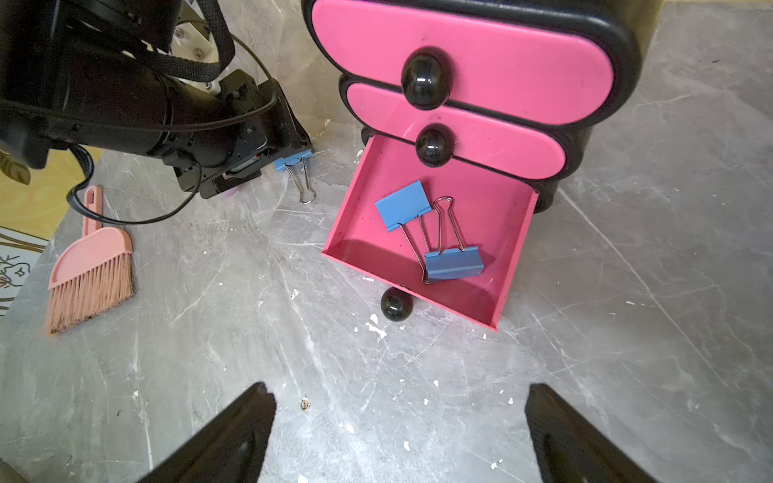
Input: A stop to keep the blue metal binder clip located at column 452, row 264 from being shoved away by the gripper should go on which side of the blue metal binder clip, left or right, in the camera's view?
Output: right
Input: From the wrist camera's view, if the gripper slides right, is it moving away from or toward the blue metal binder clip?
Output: toward
